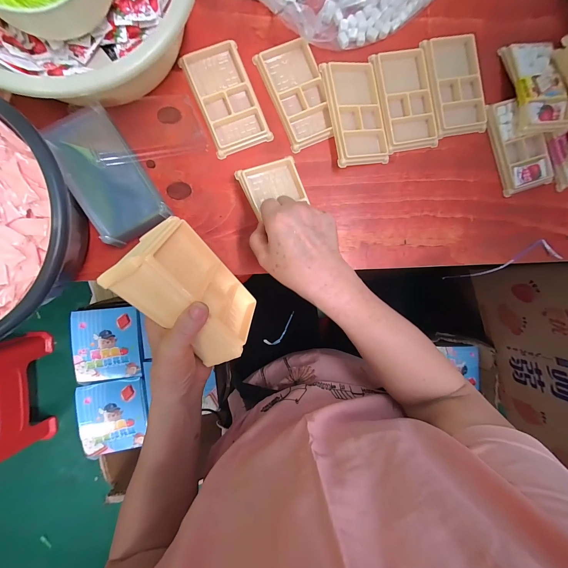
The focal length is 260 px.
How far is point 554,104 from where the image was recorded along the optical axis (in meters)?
0.374

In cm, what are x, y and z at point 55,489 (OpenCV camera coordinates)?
(-87.1, 78.2, 99.7)

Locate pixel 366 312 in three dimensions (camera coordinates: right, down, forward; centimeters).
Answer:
(8.4, 2.9, 26.8)

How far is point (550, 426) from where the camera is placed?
0.703 m

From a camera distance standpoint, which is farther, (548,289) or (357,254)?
(548,289)

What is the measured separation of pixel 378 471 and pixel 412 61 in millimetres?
511

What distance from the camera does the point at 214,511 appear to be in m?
0.210

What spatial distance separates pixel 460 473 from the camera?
19.9cm

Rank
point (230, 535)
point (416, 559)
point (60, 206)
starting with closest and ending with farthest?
point (416, 559) < point (230, 535) < point (60, 206)

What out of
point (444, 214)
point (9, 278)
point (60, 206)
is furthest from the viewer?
point (444, 214)

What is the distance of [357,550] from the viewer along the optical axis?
15.9 cm

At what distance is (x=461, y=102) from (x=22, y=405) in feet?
4.439

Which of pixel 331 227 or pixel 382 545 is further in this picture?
pixel 331 227

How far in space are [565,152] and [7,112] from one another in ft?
2.264

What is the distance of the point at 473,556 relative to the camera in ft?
0.499

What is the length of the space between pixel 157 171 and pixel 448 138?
16.57 inches

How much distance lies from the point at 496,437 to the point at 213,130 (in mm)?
454

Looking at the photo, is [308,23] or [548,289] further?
[548,289]

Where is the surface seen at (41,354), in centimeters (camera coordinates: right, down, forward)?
(-85.3, 24.7, 92.0)

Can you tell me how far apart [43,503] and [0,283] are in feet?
3.995

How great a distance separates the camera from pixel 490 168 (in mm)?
395

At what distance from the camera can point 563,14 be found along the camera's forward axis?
1.277 feet

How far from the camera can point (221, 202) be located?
0.360 metres
